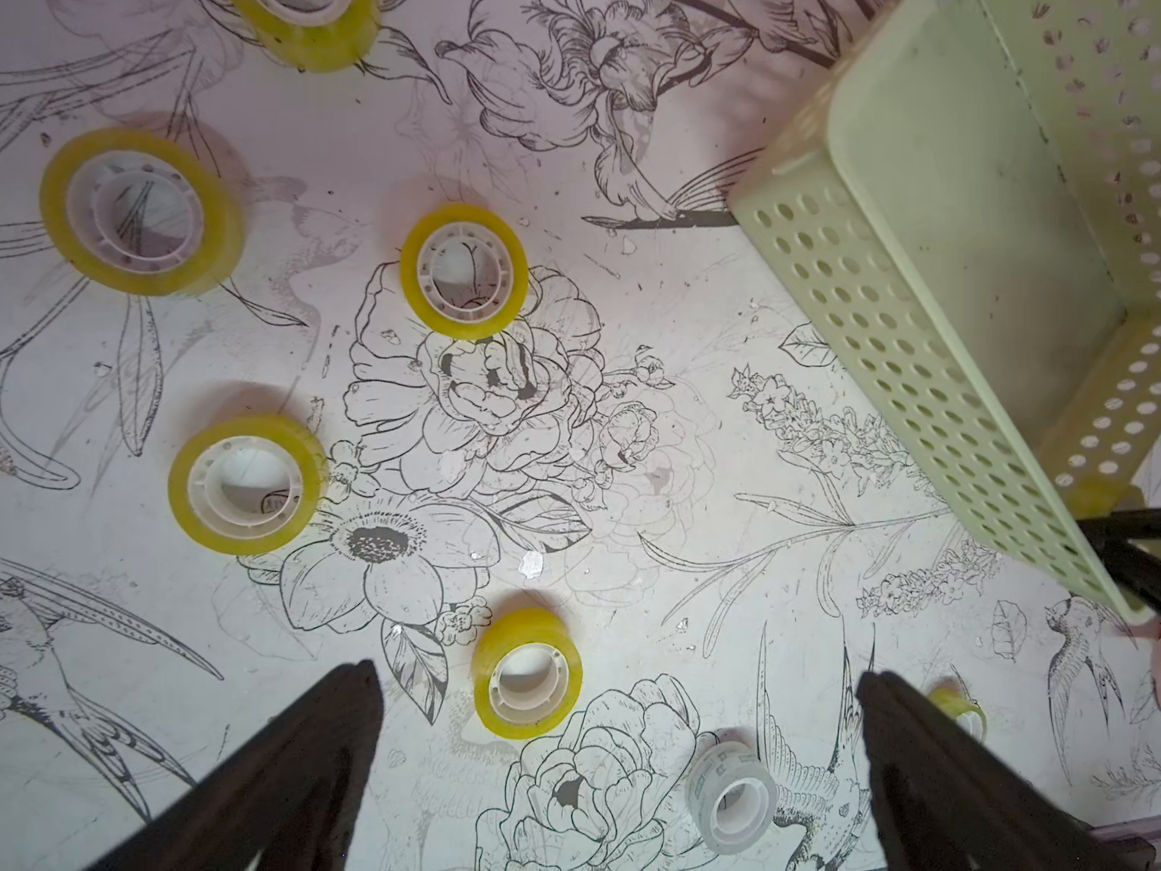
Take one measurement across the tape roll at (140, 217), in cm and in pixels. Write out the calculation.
Actual span ~ 4.8 cm
Edges: (115, 288), (168, 141)
Span in pixels = sqrt((168 - 115)**2 + (288 - 141)**2) = 156 px
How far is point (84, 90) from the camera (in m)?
0.168
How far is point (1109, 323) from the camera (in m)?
0.332
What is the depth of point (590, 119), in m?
0.220
